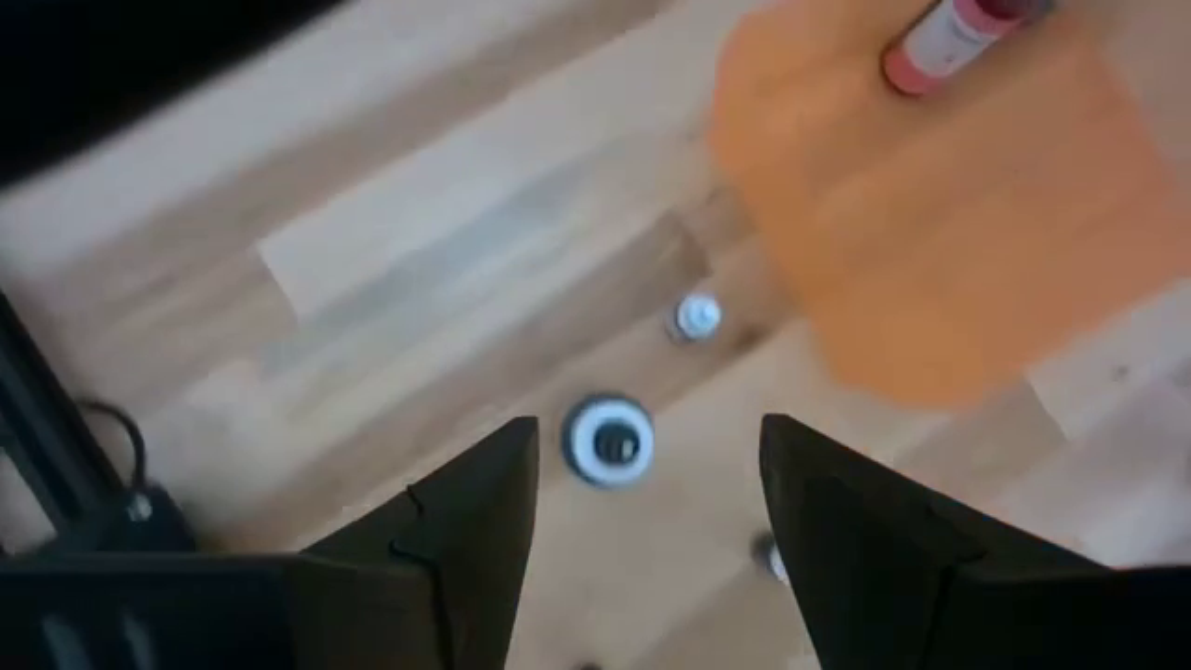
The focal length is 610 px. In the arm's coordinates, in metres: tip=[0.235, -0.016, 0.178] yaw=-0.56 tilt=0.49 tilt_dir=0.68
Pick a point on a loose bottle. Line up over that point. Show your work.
Loose bottle: pixel (609, 442)
Spot straight below the gripper: (583, 429)
Error right in the picture ≈ 0.008 m
Error up in the picture ≈ -0.004 m
Picture right, in the arm's axes = (cos(yaw), sin(yaw)) = (cos(-0.56), sin(-0.56)) = (0.847, -0.531)
Picture up, in the arm's axes = (-sin(yaw), cos(yaw)) = (0.531, 0.847)
Move = error right × picture right + error up × picture up = 0.008 × (0.847, -0.531) + (-0.004) × (0.531, 0.847) = (0.005, -0.008) m
Goal = tip + move = (0.235, -0.016) + (0.005, -0.008) = (0.240, -0.024) m
Distance to move = √(0.005² + (-0.008)²) = 0.009 m
Lined up before moving (within 0.02 m)? 0.009 < 0.02, so yes
